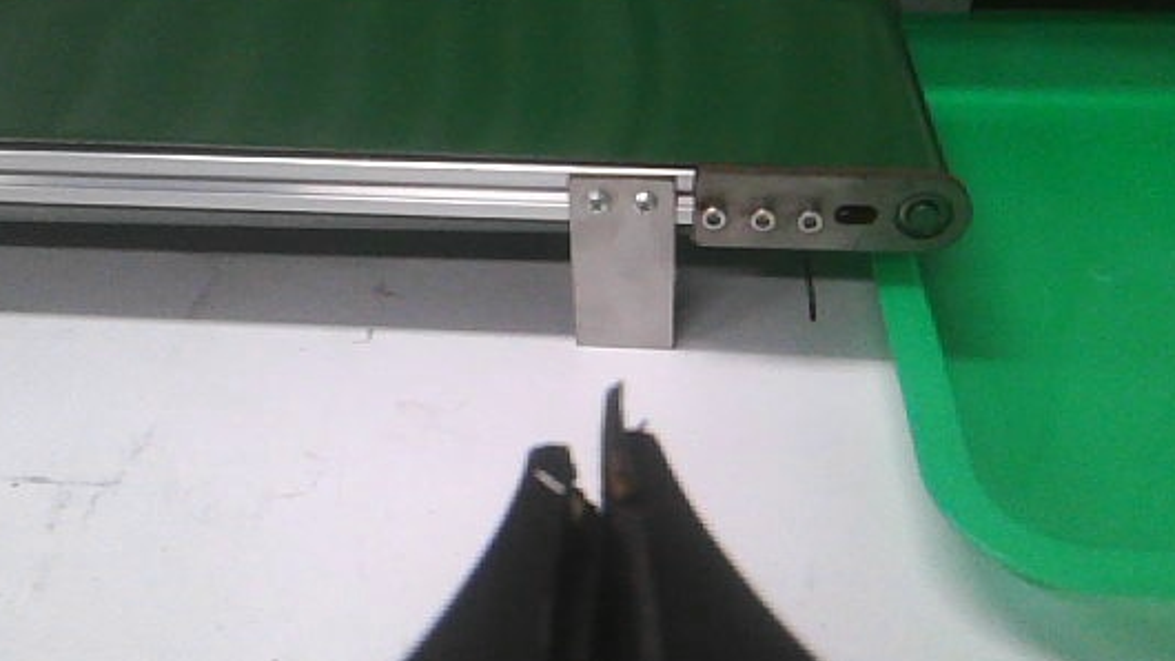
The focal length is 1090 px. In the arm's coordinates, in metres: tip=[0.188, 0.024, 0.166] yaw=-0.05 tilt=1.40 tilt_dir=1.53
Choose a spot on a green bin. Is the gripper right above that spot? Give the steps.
Green bin: at (1118, 362)
Going straight down, the gripper lands: below the image
Error right in the image ≈ 0.163 m
Error up in the image ≈ 0.199 m
Image right, in the arm's axes = (cos(yaw), sin(yaw)) = (cos(-0.05), sin(-0.05)) = (0.999, -0.050)
Image up, in the arm's axes = (-sin(yaw), cos(yaw)) = (0.050, 0.999)
Move = error right * image right + error up * image up = 0.163 * (0.999, -0.050) + 0.199 * (0.050, 0.999) = (0.173, 0.191) m
Goal = tip + move = (0.188, 0.024) + (0.173, 0.191) = (0.361, 0.215) m
Length of the move = sqrt(0.173^2 + 0.191^2) = 0.258 m
Lined up (within 0.02 m)? 0.258 >= 0.02, so no
